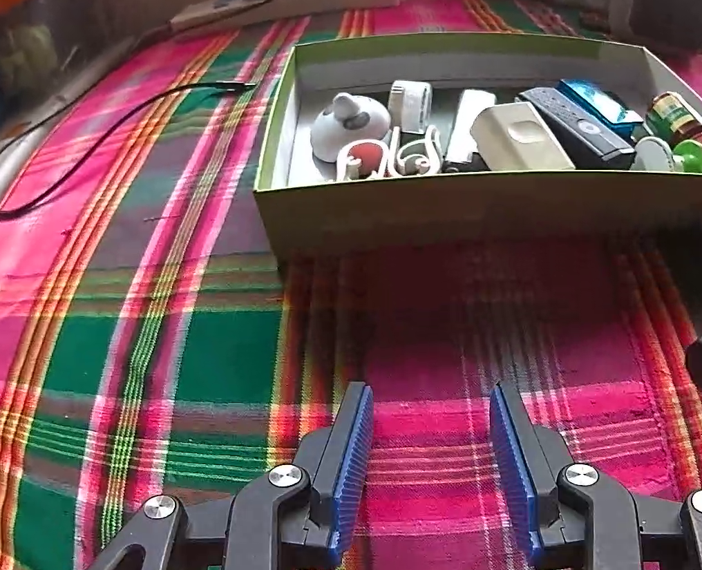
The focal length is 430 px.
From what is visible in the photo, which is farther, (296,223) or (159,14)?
(159,14)

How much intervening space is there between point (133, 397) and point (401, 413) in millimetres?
99

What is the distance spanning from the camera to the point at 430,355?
140 millimetres

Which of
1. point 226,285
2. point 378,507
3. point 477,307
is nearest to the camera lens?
point 378,507

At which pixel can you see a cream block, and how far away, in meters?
(518,135), 0.162 meters

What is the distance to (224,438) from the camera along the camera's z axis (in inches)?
5.12

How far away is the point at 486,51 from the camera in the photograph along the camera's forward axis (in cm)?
23.2

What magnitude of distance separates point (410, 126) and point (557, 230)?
9.1cm

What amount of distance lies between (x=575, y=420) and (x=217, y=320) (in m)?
0.132

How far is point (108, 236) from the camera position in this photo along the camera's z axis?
0.655ft

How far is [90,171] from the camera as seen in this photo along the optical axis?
0.805ft

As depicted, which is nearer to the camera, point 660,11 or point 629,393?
point 629,393

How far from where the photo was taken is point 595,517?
59 mm

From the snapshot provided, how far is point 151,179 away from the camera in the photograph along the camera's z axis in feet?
0.739

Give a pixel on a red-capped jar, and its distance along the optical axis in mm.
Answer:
(670, 115), 175 mm

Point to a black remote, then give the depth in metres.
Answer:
(575, 126), 0.174 metres

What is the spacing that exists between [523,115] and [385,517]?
0.169 m

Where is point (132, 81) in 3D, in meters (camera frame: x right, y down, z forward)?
(-0.219, -0.190, 0.339)

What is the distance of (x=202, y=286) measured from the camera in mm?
170

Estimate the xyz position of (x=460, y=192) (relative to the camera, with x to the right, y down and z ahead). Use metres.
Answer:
(0.038, -0.033, 0.143)

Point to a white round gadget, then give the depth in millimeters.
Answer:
(346,126), 194 millimeters
